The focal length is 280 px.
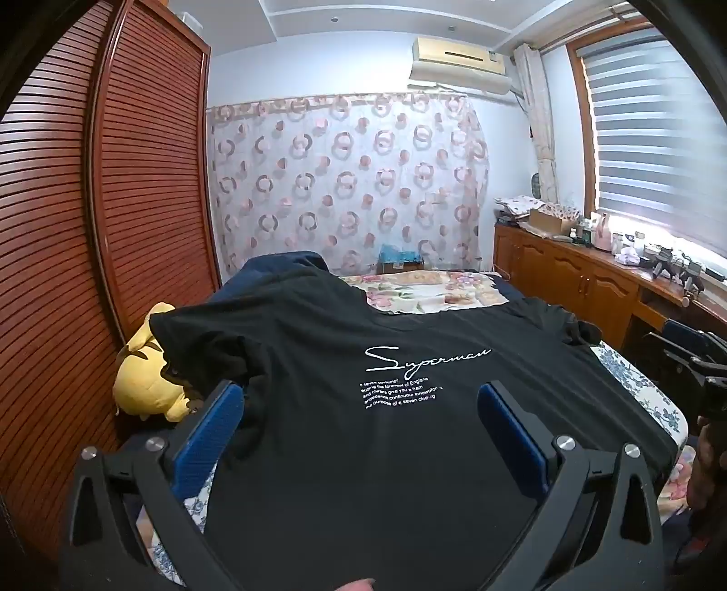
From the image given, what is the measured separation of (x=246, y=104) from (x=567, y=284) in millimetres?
2700

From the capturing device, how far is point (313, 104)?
1776 millimetres

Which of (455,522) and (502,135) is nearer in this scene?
(455,522)

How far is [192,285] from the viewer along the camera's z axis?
104.7 cm

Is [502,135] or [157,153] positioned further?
[502,135]

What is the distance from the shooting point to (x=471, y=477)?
8.15 inches

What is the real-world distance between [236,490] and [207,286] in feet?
3.95

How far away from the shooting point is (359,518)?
17.8cm

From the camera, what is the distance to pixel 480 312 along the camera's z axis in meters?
0.53

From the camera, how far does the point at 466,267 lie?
2.32 m

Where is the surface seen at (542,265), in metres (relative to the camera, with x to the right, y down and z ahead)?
(1.269, -0.254, 1.642)

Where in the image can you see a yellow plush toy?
(146, 378)

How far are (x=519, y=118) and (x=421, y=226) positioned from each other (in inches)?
58.36

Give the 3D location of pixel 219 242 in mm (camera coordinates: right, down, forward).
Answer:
(-1220, -502, 2133)

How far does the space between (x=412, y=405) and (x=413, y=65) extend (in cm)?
231.1

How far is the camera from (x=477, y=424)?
0.27 metres

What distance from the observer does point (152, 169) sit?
694 mm

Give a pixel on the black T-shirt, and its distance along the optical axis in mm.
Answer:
[364, 432], 272 mm

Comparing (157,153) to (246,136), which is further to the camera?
(246,136)
